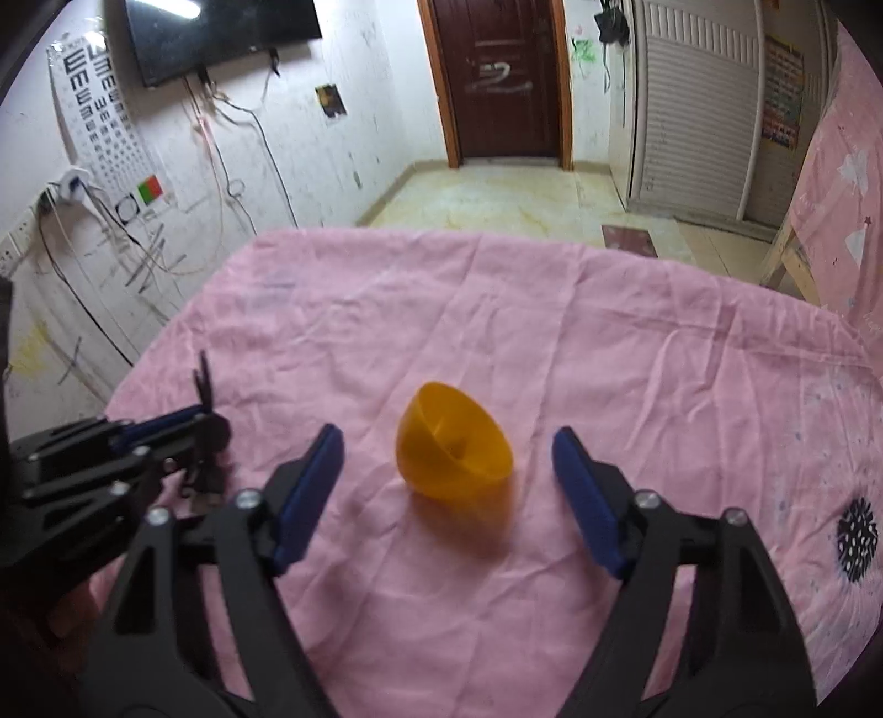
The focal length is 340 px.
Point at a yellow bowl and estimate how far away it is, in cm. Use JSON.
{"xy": [434, 459], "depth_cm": 9.9}
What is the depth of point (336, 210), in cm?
156.1
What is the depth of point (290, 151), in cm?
115.1
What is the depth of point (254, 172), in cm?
100.0
